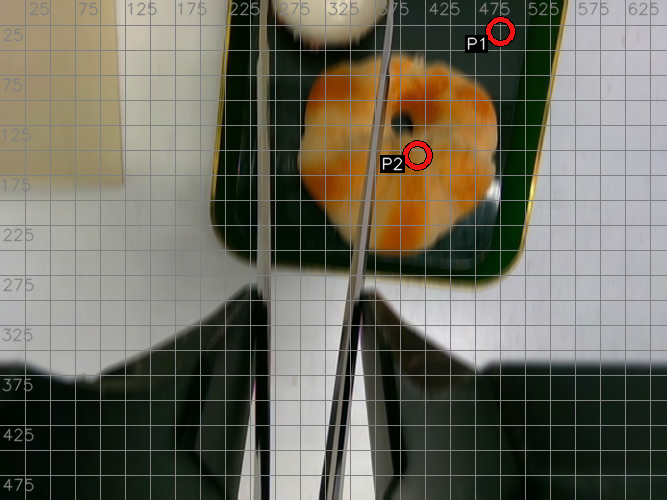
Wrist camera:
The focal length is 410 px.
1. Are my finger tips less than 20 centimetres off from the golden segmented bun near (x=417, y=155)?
Yes
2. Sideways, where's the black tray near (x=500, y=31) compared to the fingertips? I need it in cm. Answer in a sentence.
I'd say 10.8 centimetres right.
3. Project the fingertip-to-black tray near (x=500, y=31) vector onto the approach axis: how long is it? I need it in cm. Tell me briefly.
17.3 centimetres.
